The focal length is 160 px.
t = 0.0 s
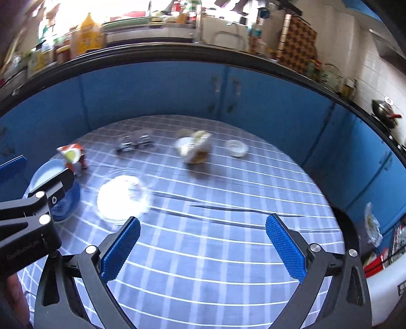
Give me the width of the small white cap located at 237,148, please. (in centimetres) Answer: 4.3
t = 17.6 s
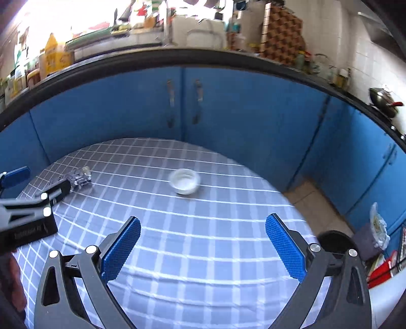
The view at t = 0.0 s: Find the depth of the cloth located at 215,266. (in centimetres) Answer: 14.6
